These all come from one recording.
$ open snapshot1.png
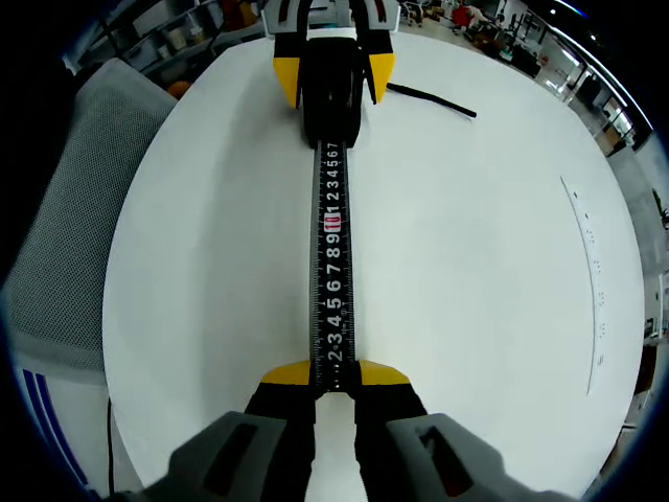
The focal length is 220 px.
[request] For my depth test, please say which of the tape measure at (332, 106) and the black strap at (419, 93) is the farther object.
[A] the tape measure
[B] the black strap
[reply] [B]
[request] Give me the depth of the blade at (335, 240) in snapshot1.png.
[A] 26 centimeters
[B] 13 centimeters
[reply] [B]
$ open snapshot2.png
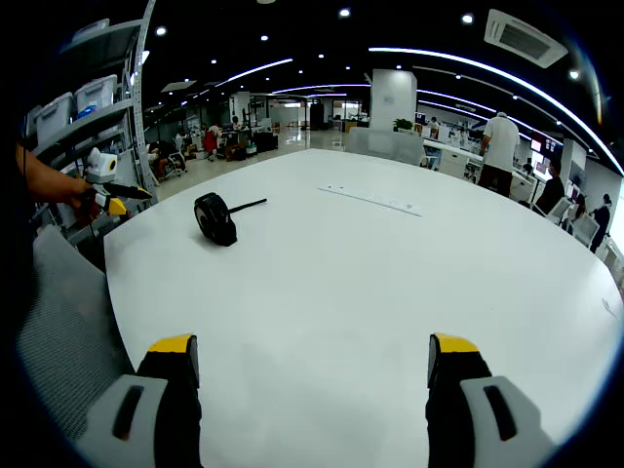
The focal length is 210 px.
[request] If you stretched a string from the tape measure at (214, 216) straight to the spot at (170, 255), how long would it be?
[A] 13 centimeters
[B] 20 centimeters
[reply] [A]
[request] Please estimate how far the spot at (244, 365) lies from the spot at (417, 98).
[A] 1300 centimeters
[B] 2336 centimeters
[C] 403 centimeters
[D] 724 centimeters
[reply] [D]
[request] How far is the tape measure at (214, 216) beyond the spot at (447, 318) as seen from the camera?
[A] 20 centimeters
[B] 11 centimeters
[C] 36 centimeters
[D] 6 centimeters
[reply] [B]
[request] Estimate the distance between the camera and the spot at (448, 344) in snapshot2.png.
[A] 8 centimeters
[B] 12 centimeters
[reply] [A]
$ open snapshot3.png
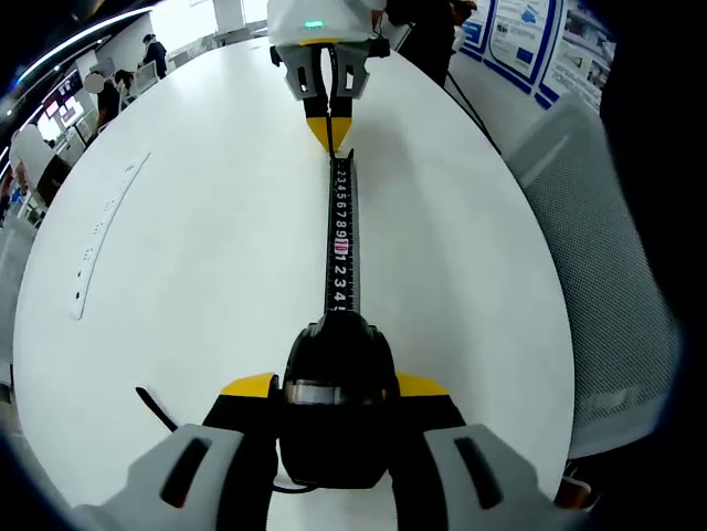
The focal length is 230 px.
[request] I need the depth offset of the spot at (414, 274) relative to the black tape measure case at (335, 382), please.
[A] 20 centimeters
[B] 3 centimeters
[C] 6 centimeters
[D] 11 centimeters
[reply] [D]
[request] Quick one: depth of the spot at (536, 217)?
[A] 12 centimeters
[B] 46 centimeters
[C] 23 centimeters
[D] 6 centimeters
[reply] [C]
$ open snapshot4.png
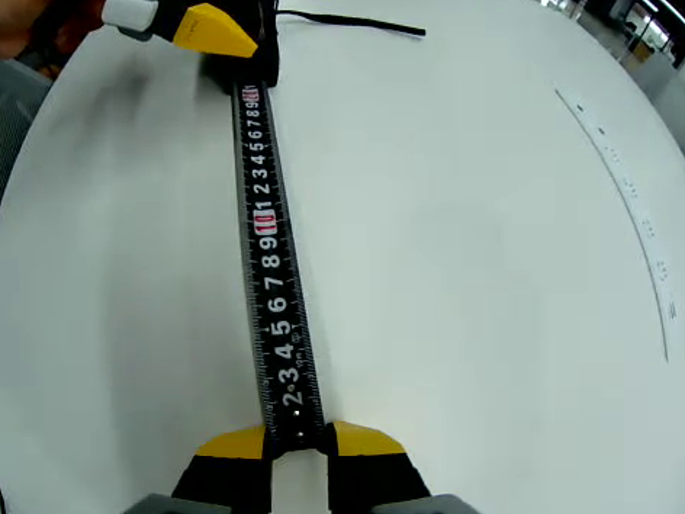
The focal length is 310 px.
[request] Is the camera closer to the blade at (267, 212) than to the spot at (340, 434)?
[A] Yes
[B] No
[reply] [B]
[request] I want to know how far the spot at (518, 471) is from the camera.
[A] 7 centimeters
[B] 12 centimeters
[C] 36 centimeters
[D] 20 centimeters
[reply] [B]
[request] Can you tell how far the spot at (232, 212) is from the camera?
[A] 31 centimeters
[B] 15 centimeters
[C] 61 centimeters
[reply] [B]
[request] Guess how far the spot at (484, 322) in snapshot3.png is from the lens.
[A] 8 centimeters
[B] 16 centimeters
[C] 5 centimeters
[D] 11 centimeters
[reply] [B]
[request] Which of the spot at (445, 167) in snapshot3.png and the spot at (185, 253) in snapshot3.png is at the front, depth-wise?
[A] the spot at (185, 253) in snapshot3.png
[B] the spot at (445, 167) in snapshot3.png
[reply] [A]
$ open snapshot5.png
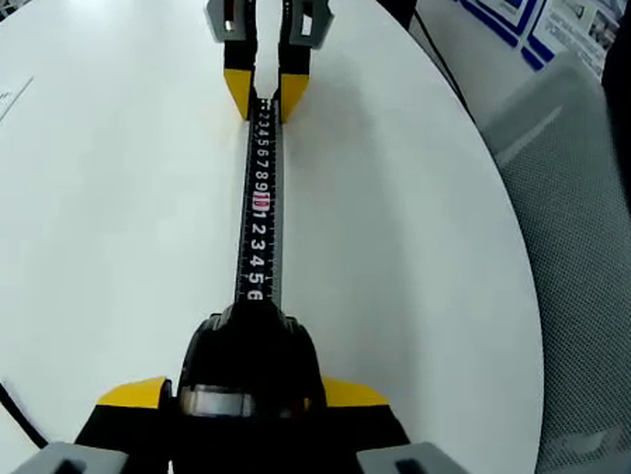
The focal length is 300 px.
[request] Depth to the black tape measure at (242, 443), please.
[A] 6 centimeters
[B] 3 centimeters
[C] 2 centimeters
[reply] [A]
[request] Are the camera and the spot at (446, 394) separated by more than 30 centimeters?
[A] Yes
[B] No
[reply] [B]
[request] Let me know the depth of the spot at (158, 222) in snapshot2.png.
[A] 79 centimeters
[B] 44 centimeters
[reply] [B]
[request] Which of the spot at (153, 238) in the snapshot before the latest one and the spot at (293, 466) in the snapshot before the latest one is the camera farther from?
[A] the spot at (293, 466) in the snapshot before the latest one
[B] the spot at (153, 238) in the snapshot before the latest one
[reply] [B]
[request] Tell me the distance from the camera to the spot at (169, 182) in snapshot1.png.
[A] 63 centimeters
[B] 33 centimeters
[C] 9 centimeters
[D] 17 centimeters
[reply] [D]
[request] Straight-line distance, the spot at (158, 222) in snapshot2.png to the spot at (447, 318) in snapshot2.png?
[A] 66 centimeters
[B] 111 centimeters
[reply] [A]
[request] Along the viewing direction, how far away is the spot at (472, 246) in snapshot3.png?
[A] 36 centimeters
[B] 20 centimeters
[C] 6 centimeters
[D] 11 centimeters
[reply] [B]
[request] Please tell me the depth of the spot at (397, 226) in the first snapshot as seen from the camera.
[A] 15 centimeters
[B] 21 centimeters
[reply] [A]
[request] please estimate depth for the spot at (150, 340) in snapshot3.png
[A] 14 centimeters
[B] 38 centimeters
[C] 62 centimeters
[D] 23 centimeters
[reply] [A]
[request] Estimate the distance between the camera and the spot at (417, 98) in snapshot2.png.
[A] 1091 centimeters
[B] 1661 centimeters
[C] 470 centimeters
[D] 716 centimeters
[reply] [C]
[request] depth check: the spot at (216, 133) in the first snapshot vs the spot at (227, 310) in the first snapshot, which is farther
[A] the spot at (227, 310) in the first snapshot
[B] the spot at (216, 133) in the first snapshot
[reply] [B]
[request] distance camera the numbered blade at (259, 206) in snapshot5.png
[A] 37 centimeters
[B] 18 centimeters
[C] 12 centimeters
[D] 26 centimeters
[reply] [B]
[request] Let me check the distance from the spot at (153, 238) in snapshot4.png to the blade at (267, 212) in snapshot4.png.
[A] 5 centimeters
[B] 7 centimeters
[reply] [B]
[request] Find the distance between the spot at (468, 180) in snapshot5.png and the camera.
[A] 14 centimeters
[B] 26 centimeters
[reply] [B]
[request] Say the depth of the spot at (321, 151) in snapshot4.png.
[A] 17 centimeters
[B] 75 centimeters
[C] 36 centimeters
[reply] [A]
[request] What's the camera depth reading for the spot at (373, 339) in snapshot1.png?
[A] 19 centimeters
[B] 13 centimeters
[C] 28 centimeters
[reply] [B]
